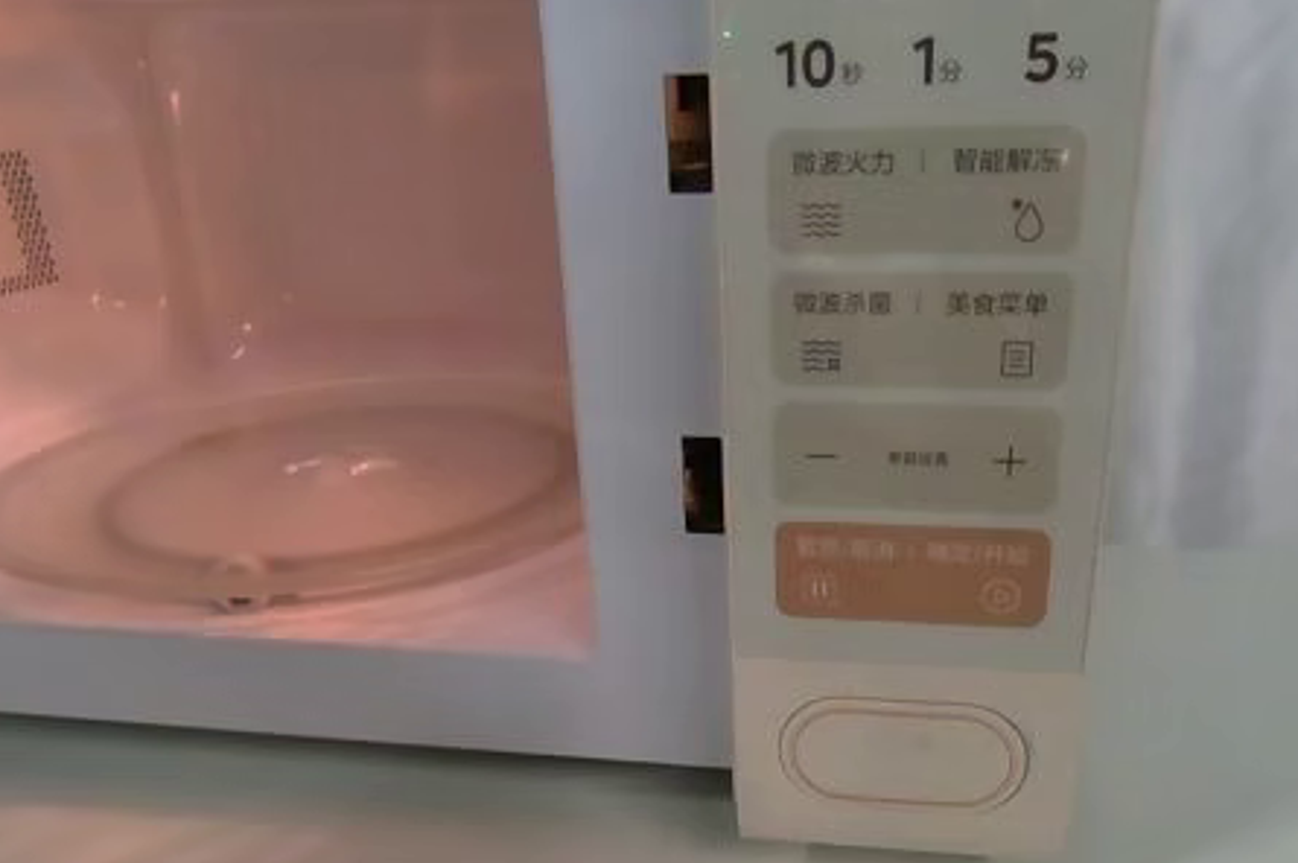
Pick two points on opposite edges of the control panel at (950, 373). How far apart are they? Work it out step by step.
Real size ~ 7.7 cm
Opposite edges: (724, 373), (1115, 373)
Size in the image = 1115 - 724 = 391 px
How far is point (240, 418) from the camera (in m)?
0.502
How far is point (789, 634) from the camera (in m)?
0.260
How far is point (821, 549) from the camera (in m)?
0.250
